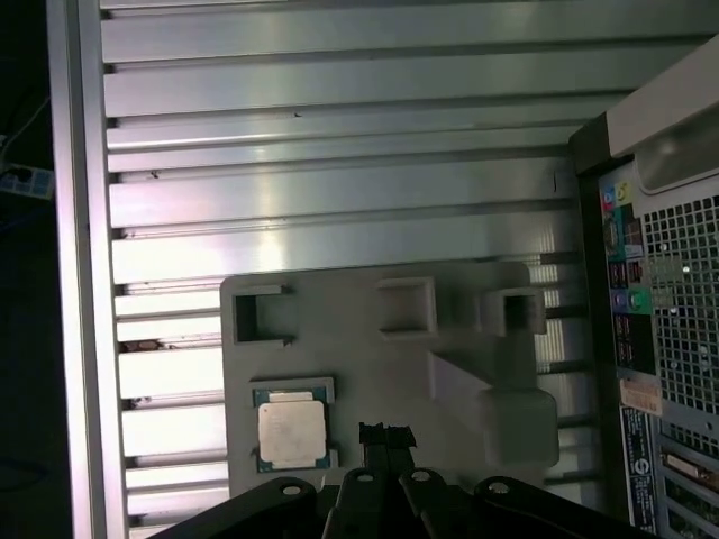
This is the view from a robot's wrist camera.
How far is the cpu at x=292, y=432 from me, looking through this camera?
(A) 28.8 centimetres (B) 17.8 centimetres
(A)
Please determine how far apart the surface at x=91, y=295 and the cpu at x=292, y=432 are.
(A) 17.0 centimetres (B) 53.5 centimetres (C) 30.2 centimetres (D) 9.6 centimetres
(A)
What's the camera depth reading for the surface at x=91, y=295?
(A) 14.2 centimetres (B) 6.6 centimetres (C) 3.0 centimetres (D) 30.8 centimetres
(D)
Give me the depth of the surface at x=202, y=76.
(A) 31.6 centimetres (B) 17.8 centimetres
(A)
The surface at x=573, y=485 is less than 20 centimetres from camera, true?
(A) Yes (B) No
(B)
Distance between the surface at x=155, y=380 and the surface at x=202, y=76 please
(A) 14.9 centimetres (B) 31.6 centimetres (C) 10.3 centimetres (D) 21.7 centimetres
(D)
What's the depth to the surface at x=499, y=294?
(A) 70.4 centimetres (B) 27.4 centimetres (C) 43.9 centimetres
(B)
